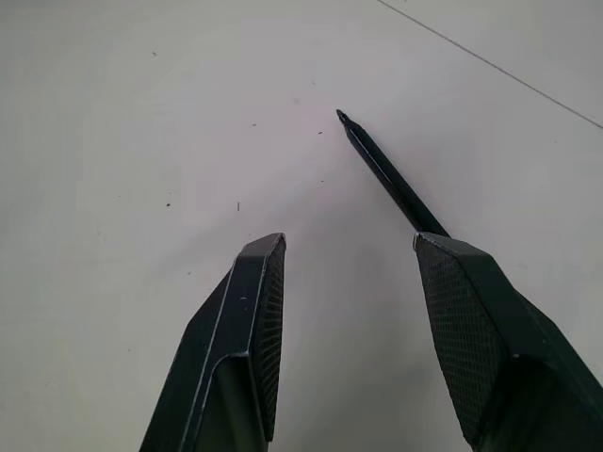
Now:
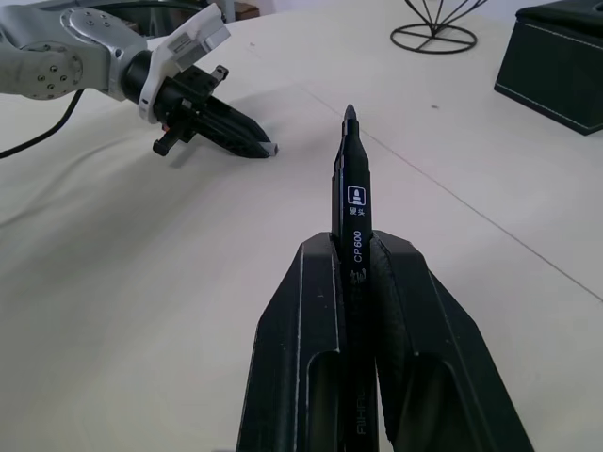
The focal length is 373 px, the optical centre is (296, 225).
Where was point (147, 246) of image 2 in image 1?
out of view
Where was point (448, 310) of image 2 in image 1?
on the gripper
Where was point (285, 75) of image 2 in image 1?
out of view
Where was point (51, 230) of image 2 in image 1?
out of view
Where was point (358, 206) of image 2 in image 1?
moved
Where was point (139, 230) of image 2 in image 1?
out of view
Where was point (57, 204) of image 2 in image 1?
out of view
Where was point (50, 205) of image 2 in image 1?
out of view
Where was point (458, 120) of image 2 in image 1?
out of view
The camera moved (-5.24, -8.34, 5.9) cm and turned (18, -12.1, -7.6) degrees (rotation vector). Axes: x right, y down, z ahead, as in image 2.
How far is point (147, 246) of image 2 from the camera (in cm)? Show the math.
Same point in image 1: out of view, so can't triangulate
Estimated depth: about 28.4 cm
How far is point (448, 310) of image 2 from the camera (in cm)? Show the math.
Same point in image 1: it moves with the camera, so can't triangulate
Estimated depth: about 6.5 cm
